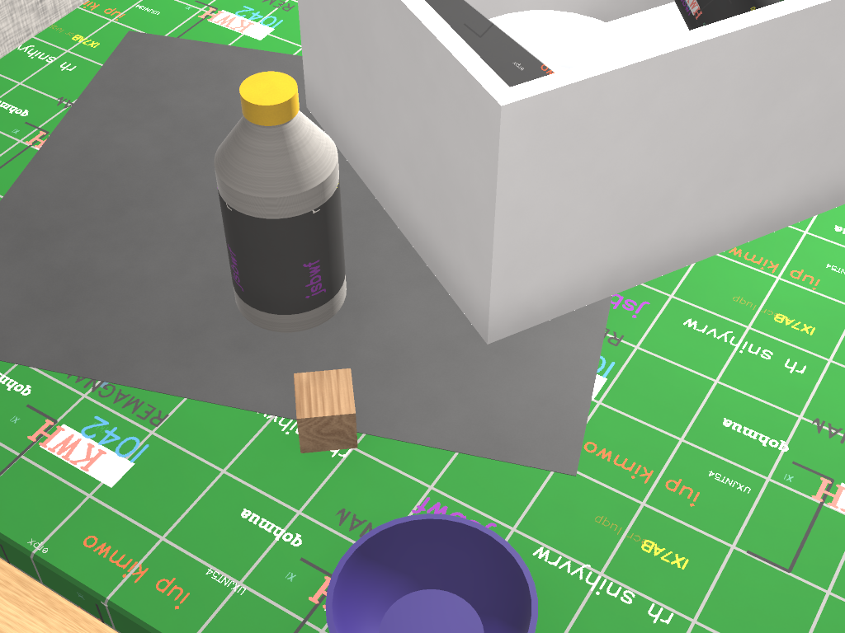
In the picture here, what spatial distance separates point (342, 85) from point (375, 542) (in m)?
0.33

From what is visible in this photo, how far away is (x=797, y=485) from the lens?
632 mm

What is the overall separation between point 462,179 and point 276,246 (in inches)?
4.24

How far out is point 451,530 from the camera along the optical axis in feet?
1.90

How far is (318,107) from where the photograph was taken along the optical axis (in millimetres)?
837

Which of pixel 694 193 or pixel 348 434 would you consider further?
pixel 694 193

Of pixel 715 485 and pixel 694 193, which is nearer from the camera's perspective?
pixel 715 485

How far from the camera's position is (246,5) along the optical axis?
955 millimetres

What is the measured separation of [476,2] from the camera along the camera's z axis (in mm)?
858

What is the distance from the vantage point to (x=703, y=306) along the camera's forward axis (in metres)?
0.72

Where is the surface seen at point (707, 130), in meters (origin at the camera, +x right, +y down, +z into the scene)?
(0.158, -0.103, 0.668)

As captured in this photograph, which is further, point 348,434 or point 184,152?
point 184,152

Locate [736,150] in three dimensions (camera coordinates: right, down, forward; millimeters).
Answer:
(181, -96, 693)

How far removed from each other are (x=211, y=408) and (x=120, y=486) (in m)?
0.07

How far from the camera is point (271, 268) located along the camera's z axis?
0.67 metres

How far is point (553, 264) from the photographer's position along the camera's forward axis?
2.235 feet

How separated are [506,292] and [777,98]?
0.19 m

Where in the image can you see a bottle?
[281,209]
